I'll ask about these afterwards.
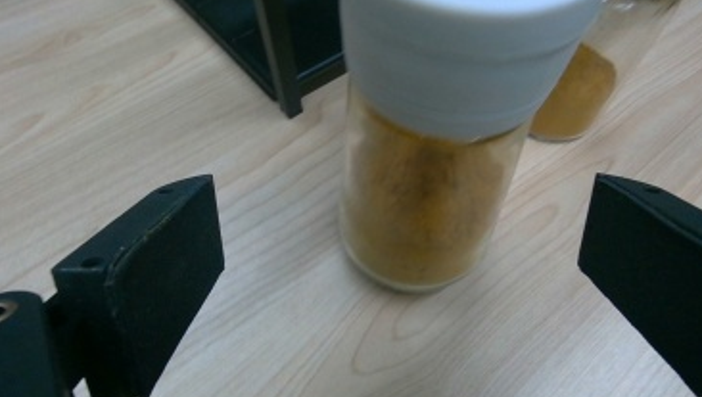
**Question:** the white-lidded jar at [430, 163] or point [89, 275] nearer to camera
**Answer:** Point [89, 275].

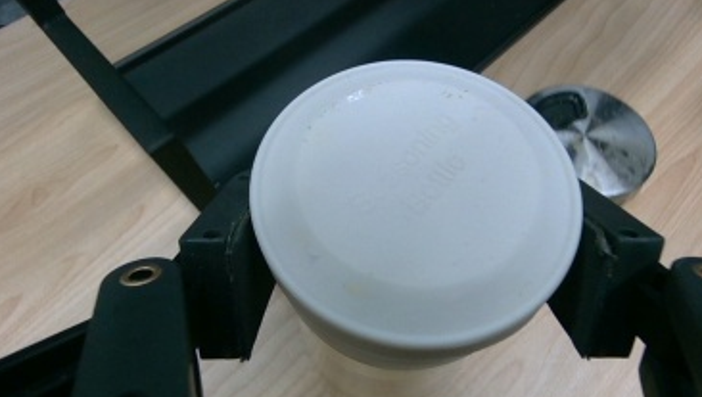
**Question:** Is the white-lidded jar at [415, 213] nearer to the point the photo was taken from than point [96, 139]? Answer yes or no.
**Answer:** Yes.

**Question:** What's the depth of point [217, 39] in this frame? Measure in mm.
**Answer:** 350 millimetres.

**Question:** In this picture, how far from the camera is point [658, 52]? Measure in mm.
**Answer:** 331 millimetres.

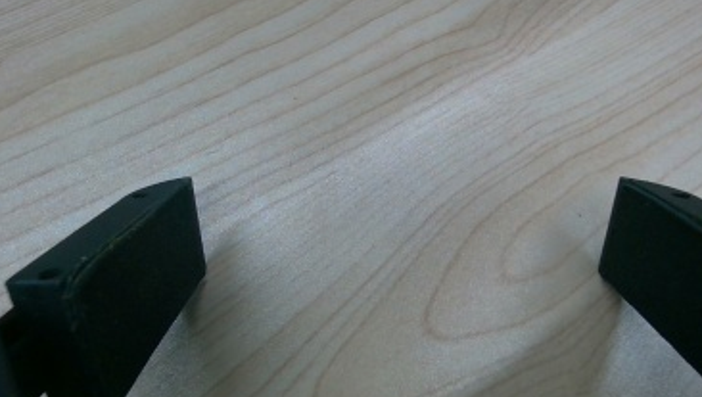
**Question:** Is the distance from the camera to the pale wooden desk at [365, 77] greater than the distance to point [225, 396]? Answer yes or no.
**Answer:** Yes.

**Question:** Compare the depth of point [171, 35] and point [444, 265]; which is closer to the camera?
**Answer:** Point [444, 265].

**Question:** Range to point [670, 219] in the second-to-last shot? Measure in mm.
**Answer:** 264 millimetres.

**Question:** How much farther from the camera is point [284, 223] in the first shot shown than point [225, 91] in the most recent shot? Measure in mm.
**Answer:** 71 millimetres.

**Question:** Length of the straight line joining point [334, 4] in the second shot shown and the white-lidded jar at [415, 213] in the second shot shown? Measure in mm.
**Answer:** 337 millimetres.

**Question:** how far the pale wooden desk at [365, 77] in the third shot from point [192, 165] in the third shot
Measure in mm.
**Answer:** 61 millimetres.

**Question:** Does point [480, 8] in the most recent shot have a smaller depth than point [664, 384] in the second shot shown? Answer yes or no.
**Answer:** No.

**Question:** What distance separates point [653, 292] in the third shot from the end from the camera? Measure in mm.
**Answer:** 76 millimetres.

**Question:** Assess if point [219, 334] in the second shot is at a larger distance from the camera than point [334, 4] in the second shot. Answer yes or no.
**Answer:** No.

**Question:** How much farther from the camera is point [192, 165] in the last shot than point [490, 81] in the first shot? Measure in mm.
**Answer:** 33 millimetres.

